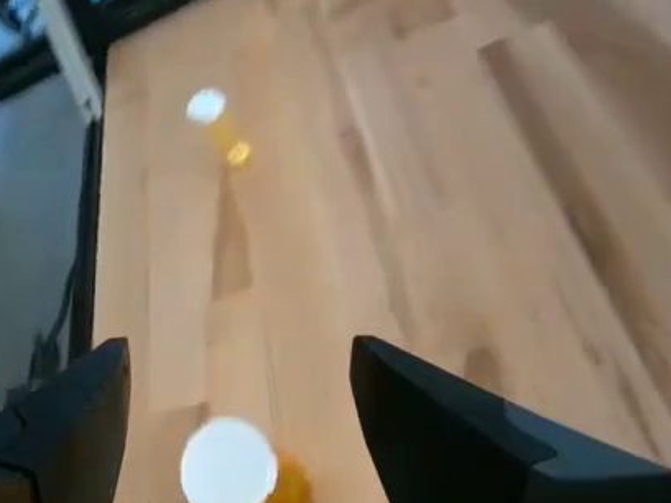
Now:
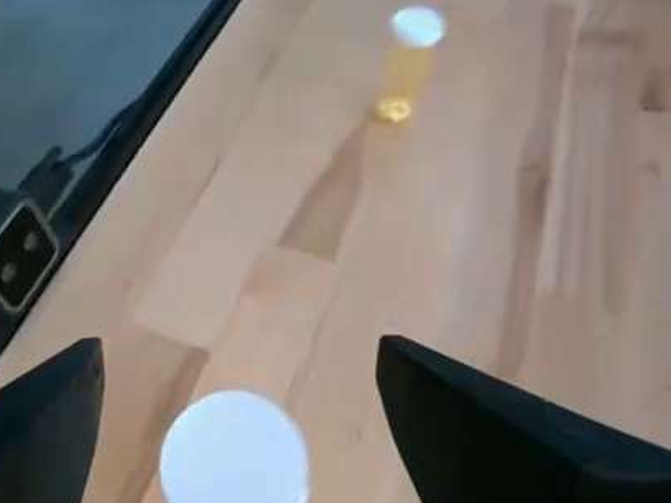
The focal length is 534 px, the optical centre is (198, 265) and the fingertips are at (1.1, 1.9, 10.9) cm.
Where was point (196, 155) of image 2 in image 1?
[131, 273]
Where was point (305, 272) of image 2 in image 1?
[237, 308]
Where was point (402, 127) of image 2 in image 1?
[249, 163]
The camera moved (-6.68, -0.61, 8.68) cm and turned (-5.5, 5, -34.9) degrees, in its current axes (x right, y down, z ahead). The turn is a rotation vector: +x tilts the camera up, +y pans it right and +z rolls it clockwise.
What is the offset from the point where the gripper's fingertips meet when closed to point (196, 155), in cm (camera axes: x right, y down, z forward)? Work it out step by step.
In image 1: (131, 273)
Lens distortion: small
Corrected for the turn = (131, 273) rotated by (5.5, -5, 34.9) degrees = (108, 170)
Disparity in x = 108 − 196 = -88 px
Pixels from centre = 108 − 198 = -90 px
Depth = (focal length × move right − pixels from centre × move ahead) / disparity = (534 × (-6.68) − (-90) × 8.68) / (-88) = (-3567.12 − (-781.2)) / (-88) = -2785.92 / (-88) = 31.7 cm
Right of the camera = (x − centre x) × depth / focal length = (196 − 198) × 31.7 / 534 = -0.1 cm
Down from the camera = (y − centre y) × depth / focal length = (155 − 265) × 31.7 / 534 = -6.5 cm
From the fingertips = (right, down, depth) − fingertips = (-0.1, -6.5, 31.7) − (1.1, 1.9, 10.9) = (-1.2, -8.4, 20.8) cm
If I closed now, would that point be between the fingertips? no
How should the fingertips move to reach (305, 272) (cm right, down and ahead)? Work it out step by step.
In image 1: (237, 308)
Lens distortion: small
Corrected for the turn = (237, 308) rotated by (5.5, -5, 34.9) degrees = (177, 260)
Disparity in x = 177 − 305 = -128 px
Pixels from centre = 177 − 198 = -21 px
Depth = (focal length × move right − pixels from centre × move ahead) / disparity = (534 × (-6.68) − (-21) × 8.68) / (-128) = (-3567.12 − (-182.28)) / (-128) = -3384.84 / (-128) = 26.4 cm
Right of the camera = (x − centre x) × depth / focal length = (305 − 198) × 26.4 / 534 = 5.3 cm
Down from the camera = (y − centre y) × depth / focal length = (272 − 265) × 26.4 / 534 = 0.3 cm
From the fingertips = (right, down, depth) − fingertips = (5.3, 0.3, 26.4) − (1.1, 1.9, 10.9) = (4.2, -1.6, 15.5) cm
If I closed now, would that point be between the fingertips? no
